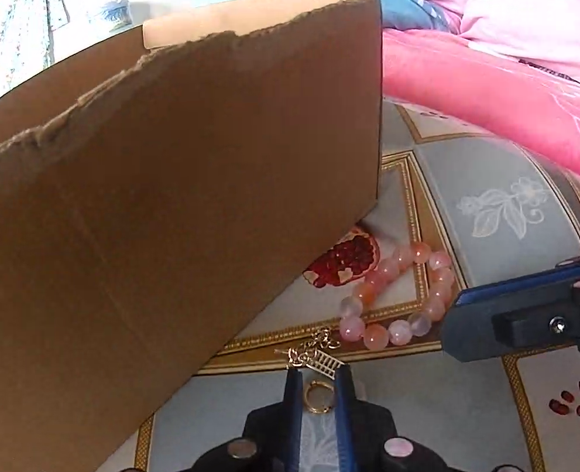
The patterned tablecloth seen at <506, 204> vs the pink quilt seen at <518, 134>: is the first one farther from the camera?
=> No
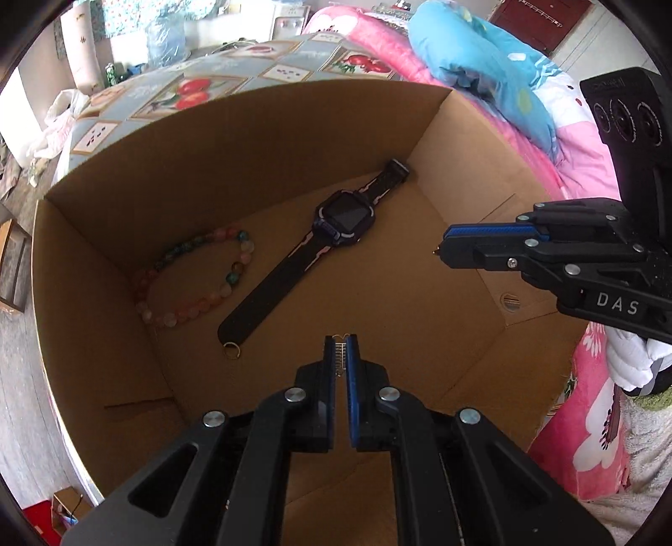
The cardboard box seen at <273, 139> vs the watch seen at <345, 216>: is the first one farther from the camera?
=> No
